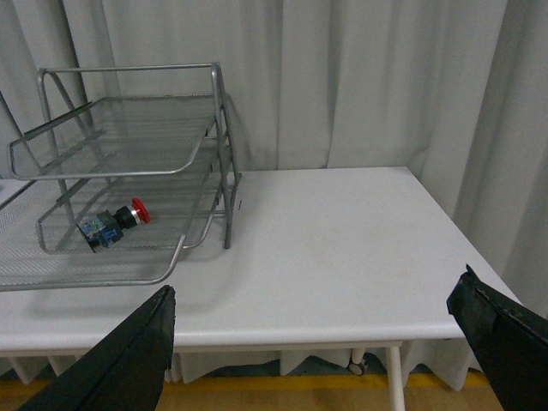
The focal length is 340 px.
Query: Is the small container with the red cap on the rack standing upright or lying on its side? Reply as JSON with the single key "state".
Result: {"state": "lying on its side"}
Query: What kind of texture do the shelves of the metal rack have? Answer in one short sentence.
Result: The shelves have a fine wire mesh texture.
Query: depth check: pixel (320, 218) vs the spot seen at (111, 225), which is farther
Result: Pixel (320, 218).
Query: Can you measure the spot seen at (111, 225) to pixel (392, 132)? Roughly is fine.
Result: Roughly 56 cm.
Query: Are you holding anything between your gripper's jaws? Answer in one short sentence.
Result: No, there is nothing between my gripper's jaws.
